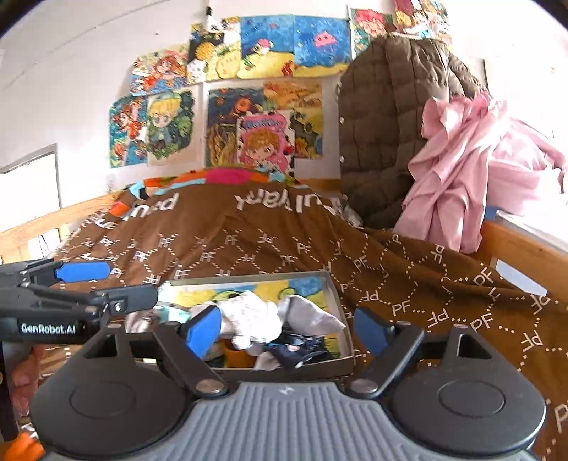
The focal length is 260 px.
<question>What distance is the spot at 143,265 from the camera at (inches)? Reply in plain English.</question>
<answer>The camera is separated from the spot at 143,265 by 22.4 inches.</answer>
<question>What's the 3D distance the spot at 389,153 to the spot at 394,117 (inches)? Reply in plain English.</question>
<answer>The spot at 394,117 lies at a distance from the spot at 389,153 of about 4.3 inches.</answer>
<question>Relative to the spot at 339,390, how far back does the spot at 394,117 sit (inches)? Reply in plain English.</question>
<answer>Compared with the spot at 339,390, the spot at 394,117 is farther from the lens by 23.5 inches.</answer>
